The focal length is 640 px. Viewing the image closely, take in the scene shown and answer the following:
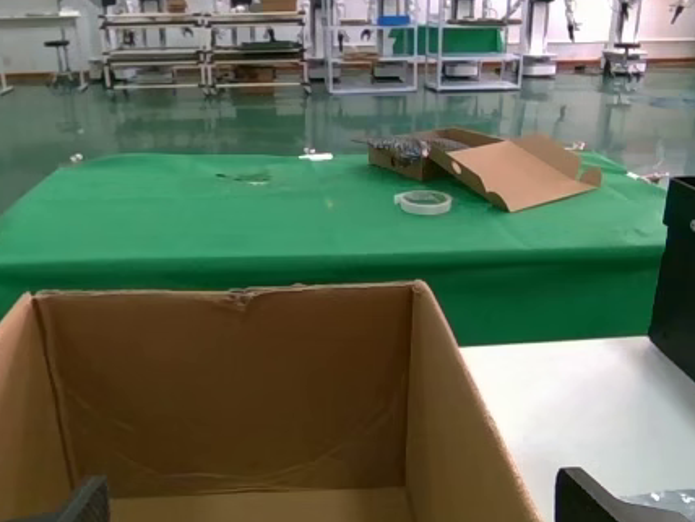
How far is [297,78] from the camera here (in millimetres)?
6729

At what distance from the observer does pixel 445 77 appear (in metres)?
6.749

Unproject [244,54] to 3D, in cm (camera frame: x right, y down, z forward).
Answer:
(-102.9, -205.8, 620.4)

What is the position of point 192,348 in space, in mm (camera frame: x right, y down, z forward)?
(-95, 54, 390)

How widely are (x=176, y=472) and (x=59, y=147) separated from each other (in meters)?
4.688

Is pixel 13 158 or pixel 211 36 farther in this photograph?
pixel 211 36

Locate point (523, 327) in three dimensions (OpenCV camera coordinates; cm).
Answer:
(24.9, 9.3, 92.8)

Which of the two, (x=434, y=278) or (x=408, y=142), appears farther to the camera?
(x=408, y=142)

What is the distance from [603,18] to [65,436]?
839.6cm

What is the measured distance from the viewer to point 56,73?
6841 millimetres

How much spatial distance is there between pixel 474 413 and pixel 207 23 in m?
6.509

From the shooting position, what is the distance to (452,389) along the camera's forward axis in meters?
0.319

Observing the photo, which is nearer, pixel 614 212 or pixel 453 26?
pixel 614 212

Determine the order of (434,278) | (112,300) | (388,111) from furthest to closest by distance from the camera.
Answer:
(388,111) > (434,278) > (112,300)

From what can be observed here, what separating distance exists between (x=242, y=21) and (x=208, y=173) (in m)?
5.462

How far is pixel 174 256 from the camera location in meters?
0.860

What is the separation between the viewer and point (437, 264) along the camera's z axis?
0.887 m

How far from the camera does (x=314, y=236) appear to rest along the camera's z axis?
0.935m

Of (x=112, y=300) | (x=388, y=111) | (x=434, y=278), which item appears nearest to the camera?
(x=112, y=300)

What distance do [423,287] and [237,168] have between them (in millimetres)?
951

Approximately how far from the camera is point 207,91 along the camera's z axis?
21.218 feet

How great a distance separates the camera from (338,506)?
0.433 metres

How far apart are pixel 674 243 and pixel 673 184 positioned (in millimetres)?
53
